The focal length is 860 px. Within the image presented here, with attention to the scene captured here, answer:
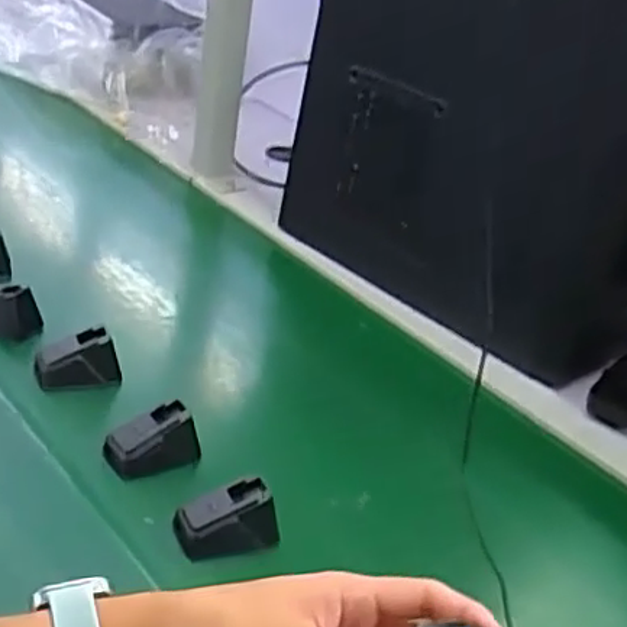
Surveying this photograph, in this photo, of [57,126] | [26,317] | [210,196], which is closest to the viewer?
[26,317]

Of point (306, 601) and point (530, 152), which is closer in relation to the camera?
point (306, 601)

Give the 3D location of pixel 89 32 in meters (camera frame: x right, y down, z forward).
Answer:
(-0.326, -0.398, 1.278)

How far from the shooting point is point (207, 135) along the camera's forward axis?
4.682ft

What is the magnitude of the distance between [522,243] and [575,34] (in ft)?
0.58

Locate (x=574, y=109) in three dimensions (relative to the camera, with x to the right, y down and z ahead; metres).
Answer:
(0.218, -0.168, 0.801)

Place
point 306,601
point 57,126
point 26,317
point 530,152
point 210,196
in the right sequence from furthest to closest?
point 57,126
point 210,196
point 530,152
point 26,317
point 306,601

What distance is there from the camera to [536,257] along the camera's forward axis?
2.761 feet

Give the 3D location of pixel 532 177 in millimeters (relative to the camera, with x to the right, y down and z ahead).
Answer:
(192, -117, 826)

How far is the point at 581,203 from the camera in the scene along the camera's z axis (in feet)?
2.69

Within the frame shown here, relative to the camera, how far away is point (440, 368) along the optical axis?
0.84m

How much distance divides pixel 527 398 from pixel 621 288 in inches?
5.19

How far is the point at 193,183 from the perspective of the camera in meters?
1.11

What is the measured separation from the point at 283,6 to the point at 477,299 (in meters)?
0.92

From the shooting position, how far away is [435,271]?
884 mm

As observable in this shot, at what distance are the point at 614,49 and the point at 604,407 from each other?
292 millimetres

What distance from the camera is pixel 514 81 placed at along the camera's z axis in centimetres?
81.1

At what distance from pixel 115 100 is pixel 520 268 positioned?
29.26 inches

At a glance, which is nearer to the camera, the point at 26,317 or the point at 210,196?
the point at 26,317

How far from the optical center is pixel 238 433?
0.90m

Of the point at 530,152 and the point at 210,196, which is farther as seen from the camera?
the point at 210,196

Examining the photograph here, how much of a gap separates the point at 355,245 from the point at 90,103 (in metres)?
0.51

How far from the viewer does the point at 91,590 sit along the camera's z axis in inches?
15.11
